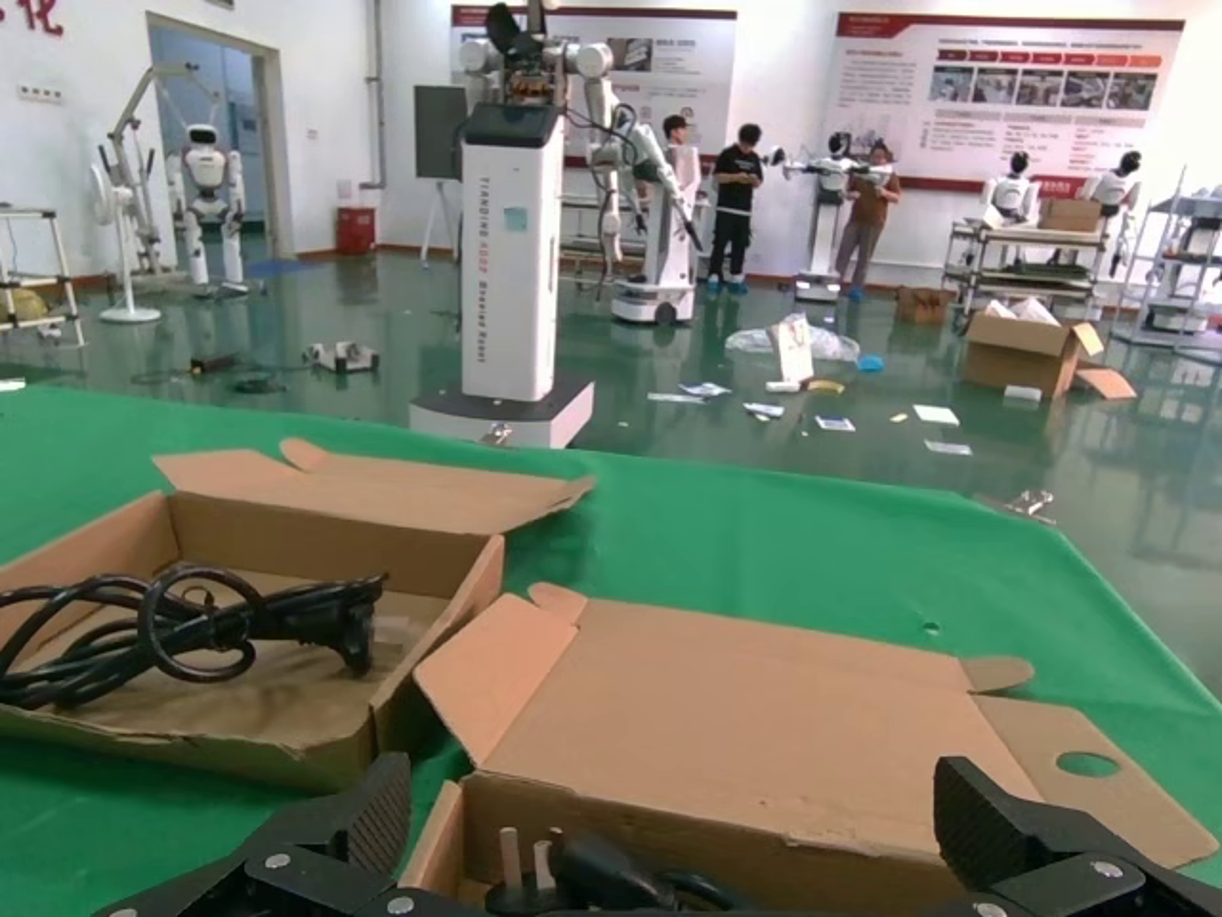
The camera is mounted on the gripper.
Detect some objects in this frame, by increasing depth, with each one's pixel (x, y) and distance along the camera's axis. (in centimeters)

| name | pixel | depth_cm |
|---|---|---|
| open cardboard box | [787, 768] | 31.9 |
| black power cable | [165, 625] | 38.0 |
| open cardboard box | [296, 717] | 38.8 |
| white humanoid robot | [524, 86] | 242.8 |
| open cardboard box | [1003, 352] | 451.8 |
| clear plastic bag | [825, 344] | 481.7 |
| white humanoid robot | [665, 289] | 553.7 |
| white humanoid robot | [205, 180] | 571.2 |
| white humanoid robot | [1117, 190] | 614.4 |
| metal cart | [986, 274] | 617.0 |
| white humanoid robot | [1009, 199] | 631.9 |
| red and white poster | [953, 98] | 634.5 |
| white humanoid robot | [835, 170] | 639.6 |
| red and white poster | [667, 62] | 656.9 |
| red box | [356, 234] | 710.2 |

